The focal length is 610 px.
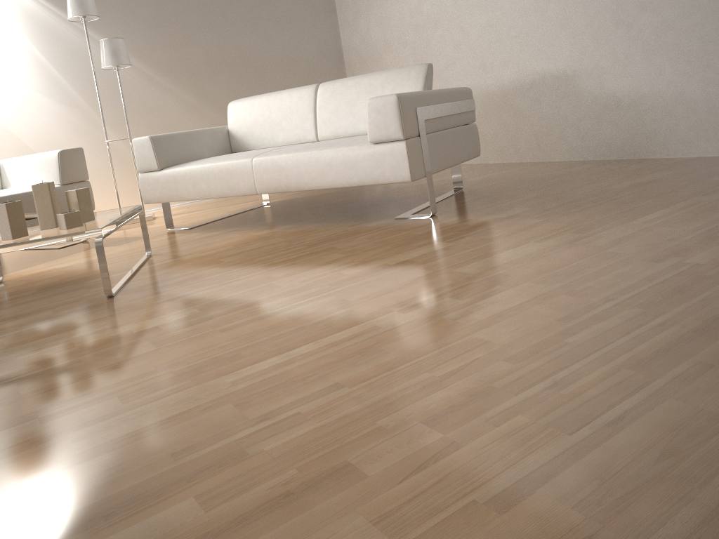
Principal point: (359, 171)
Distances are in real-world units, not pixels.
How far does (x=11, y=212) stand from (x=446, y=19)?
350 centimetres

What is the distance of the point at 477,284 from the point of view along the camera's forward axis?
169 cm

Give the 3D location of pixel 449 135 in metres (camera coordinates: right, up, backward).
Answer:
(0.45, 0.18, -3.06)

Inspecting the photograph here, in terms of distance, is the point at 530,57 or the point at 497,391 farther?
the point at 530,57

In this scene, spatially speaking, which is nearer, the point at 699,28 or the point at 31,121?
the point at 699,28

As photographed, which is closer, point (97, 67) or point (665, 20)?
point (665, 20)

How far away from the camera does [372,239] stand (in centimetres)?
251

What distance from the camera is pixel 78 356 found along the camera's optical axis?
1597 millimetres

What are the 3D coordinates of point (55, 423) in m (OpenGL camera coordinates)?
(-0.60, -0.50, -1.21)

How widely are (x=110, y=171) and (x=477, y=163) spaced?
2.90m

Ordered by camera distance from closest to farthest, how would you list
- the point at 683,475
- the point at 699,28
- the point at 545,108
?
the point at 683,475
the point at 699,28
the point at 545,108

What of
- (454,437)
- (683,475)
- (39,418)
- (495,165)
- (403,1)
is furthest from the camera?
(403,1)

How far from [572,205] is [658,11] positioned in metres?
1.55

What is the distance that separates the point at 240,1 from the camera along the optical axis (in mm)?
5501

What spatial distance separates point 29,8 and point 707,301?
4.80 meters

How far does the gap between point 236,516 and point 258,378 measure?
0.45 metres

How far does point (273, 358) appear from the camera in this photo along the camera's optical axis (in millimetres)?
1369

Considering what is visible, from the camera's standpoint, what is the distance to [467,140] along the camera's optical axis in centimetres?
327

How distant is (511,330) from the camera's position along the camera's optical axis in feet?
4.33

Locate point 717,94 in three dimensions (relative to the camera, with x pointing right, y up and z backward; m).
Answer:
(1.90, 0.41, -3.25)

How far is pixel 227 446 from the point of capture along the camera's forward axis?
1012mm

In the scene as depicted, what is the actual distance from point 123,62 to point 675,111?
3.55 meters

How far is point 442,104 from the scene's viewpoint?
3017 millimetres
